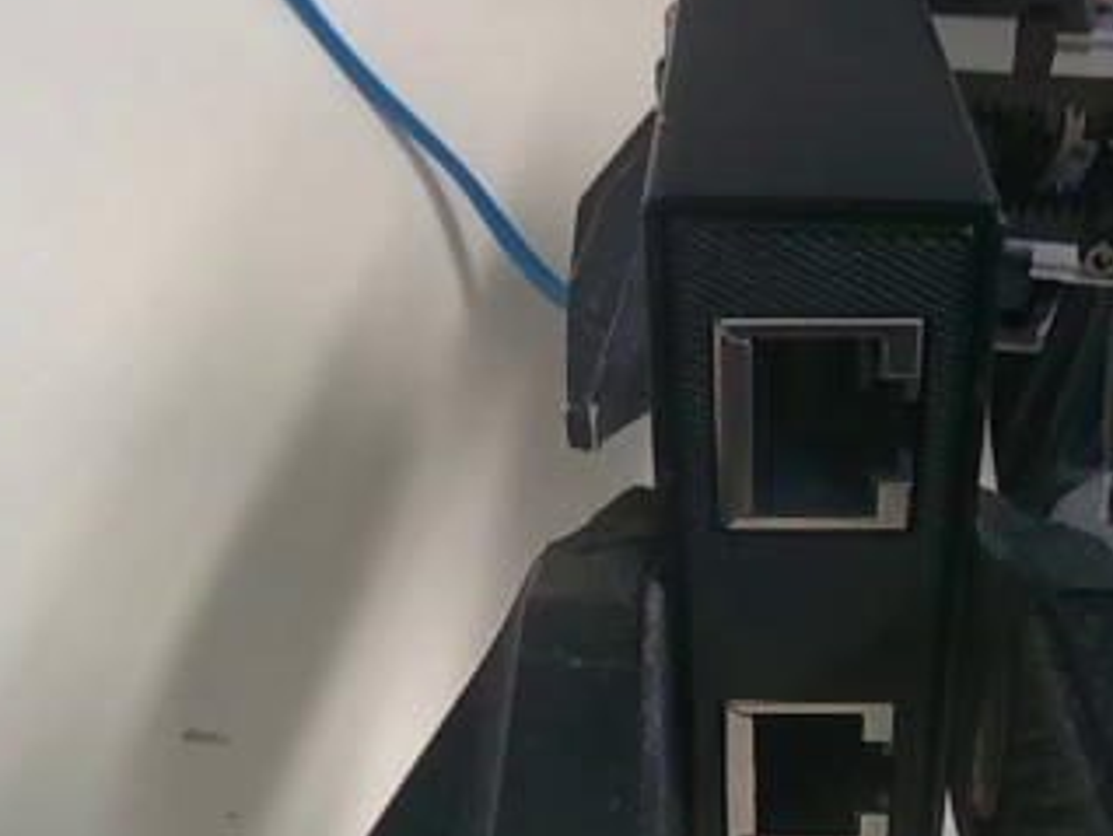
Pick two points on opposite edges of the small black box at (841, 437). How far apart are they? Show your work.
True size ≈ 1.9 cm
Edges: (656, 441), (978, 435)
Size in pixels = sqrt((978 - 656)^2 + (441 - 435)^2) = 322 px
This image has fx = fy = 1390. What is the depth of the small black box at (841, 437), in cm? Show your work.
Distance = focal length * true size / size in pixels = 1390 * 1.9 / 322 = 8.2 cm
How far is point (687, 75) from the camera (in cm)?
9.4
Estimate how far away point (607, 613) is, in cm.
7.8
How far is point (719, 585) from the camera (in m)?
0.086
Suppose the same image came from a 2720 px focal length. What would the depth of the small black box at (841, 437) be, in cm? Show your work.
Distance = focal length * true size / size in pixels = 2720 * 1.9 / 322 = 16.0 cm
